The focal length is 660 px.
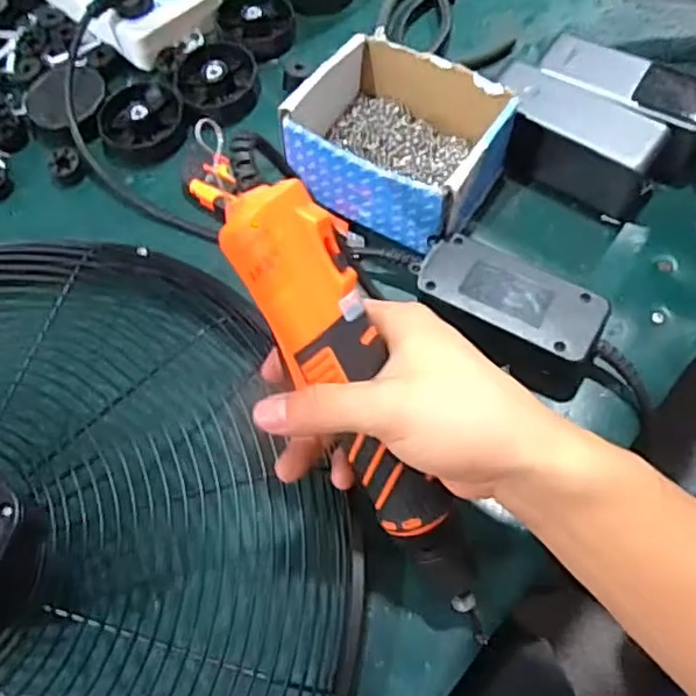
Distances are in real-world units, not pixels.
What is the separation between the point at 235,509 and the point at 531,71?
37.2 cm

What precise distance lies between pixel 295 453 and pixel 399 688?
15.0cm

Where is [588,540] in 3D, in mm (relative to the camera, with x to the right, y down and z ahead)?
(110, 88, 300)

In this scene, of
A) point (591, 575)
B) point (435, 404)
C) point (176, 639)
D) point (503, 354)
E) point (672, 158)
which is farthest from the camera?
point (672, 158)

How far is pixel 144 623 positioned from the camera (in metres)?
0.38

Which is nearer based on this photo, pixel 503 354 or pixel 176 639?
pixel 176 639

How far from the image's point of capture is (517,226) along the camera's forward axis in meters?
0.48

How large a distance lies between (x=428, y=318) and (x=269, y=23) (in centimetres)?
37.8

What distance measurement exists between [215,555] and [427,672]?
0.454 feet

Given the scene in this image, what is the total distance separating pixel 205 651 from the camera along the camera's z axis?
37.4 cm

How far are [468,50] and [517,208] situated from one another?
0.533 feet

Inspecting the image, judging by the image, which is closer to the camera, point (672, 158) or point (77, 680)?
point (77, 680)

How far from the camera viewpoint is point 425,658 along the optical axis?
1.201 ft

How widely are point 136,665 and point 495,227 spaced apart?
1.207 ft

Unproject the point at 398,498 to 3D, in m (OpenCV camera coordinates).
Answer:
(0.025, 0.074, 0.325)

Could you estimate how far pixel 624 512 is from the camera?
28.6 centimetres

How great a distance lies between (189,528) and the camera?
40.3cm

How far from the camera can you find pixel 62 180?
524 mm

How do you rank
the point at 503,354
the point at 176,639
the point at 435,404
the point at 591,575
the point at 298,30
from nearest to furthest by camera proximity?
the point at 435,404 → the point at 591,575 → the point at 176,639 → the point at 503,354 → the point at 298,30

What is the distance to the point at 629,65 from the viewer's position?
485 millimetres

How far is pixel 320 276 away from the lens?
11.18 inches

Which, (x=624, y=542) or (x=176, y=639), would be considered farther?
(x=176, y=639)

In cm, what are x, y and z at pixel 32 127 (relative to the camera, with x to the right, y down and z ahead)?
(-25.8, -18.0, 53.7)
